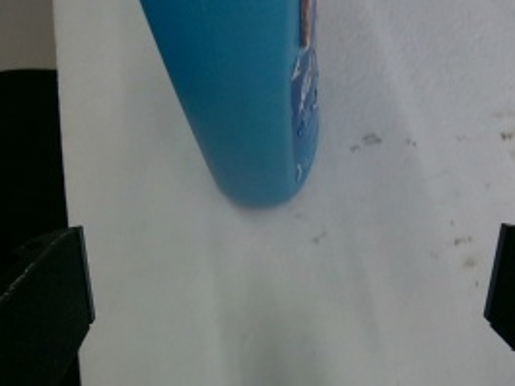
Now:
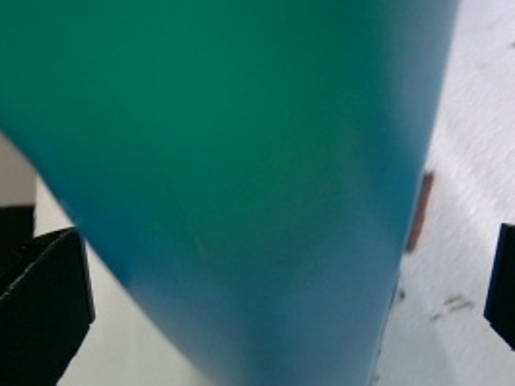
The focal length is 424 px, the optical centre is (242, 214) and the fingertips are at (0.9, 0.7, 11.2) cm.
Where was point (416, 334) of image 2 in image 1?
[339, 157]
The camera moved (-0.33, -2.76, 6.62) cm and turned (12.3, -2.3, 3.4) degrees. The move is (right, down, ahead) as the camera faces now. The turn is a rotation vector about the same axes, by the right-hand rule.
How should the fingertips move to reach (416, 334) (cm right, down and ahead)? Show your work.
In image 1: (339, 157)
Lens distortion: small
With the camera's turn undone = (339, 157) rotated by (-12.3, 2.3, -3.4) degrees = (356, 242)
Parallax in y = 242 - 334 = -92 px
Pixels from centre = 242 - 214 = 28 px
Depth = (focal length · move down - pixels from centre · move ahead) / parallax = (424 · (-2.76) - 28 · 6.62) / (-92) = (-1170.24 - 185.36) / (-92) = -1355.6 / (-92) = 14.7 cm
Right of the camera = (x - centre x) · depth / focal length = (416 - 242) · 14.7 / 424 = 6.0 cm
Down from the camera = (y - centre y) · depth / focal length = (334 - 214) · 14.7 / 424 = 4.2 cm
Offset = (right, down, depth) - fingertips = (6.0, 4.2, 14.7) - (0.9, 0.7, 11.2) = (5.1, 3.5, 3.5) cm
Is that point where the fingertips would close? no
